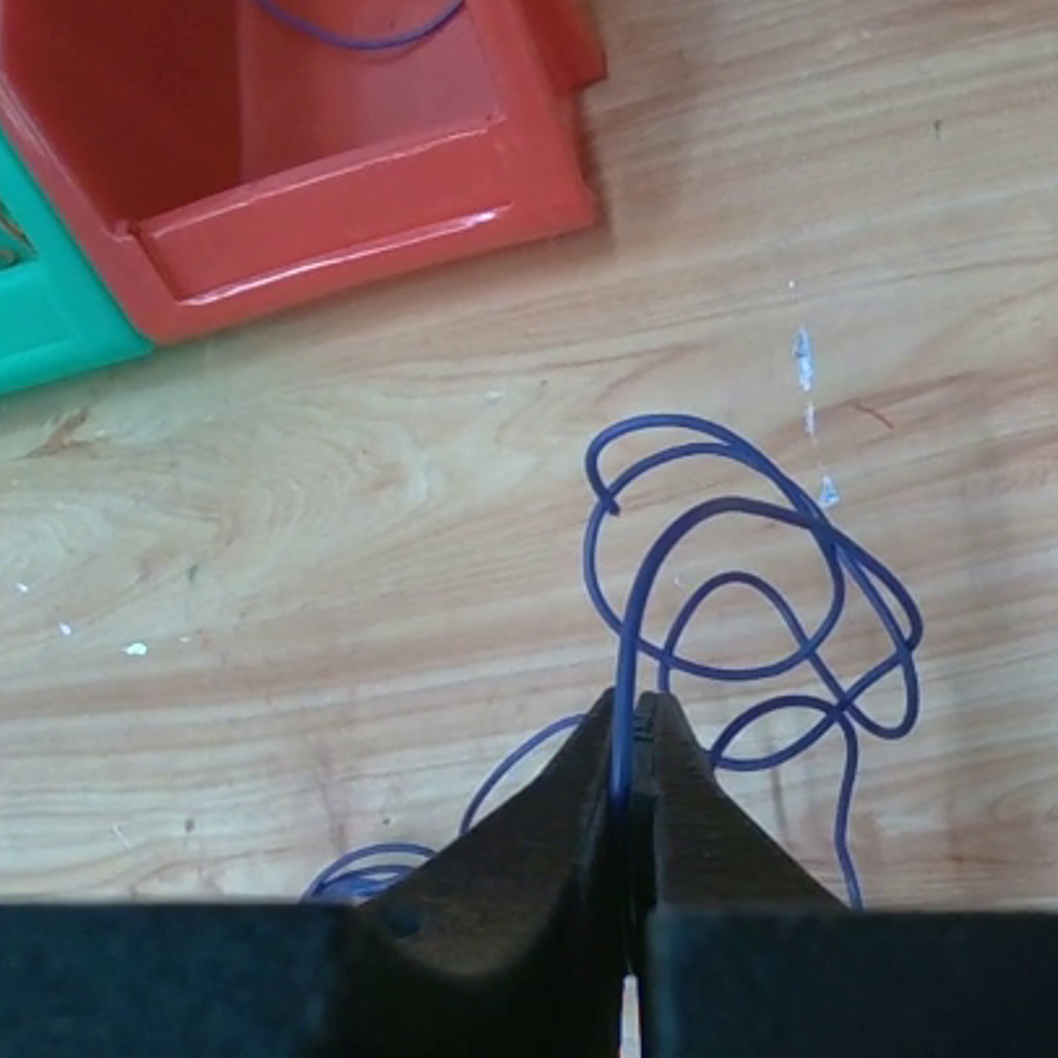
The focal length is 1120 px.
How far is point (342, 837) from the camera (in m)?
0.27
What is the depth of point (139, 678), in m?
0.29
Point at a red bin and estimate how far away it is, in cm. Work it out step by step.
Location: (123, 95)
Opposite edges: (19, 151), (579, 151)
Apparent span = 579 - 19 = 560 px
True span ≈ 12.5 cm
Depth = focal length * true span / apparent span = 1120 * 12.5 / 560 = 25.0 cm
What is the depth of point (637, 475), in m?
0.26
